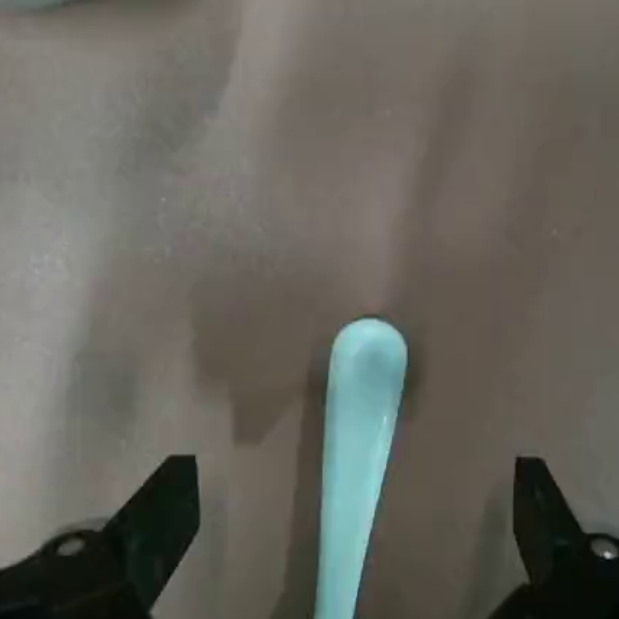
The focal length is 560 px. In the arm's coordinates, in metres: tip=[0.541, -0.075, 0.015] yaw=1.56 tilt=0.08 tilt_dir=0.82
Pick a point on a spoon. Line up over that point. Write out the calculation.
Spoon: at (359, 430)
Spot straight below the gripper: (359, 448)
Error right in the image ~ 0.001 m
Error up in the image ~ 0.006 m
Image right, in the arm's axes = (cos(yaw), sin(yaw)) = (cos(1.56), sin(1.56)) = (0.011, 1.000)
Image up, in the arm's axes = (-sin(yaw), cos(yaw)) = (-1.000, 0.011)
Move = error right * image right + error up * image up = 0.001 * (0.011, 1.000) + 0.006 * (-1.000, 0.011) = (-0.006, 0.001) m
New position = tip + move = (0.541, -0.075) + (-0.006, 0.001) = (0.535, -0.074) m
Length of the move = sqrt((-0.006)**2 + 0.001**2) = 0.006 m
Already lined up (within 0.02 m)? 0.006 < 0.02, so yes
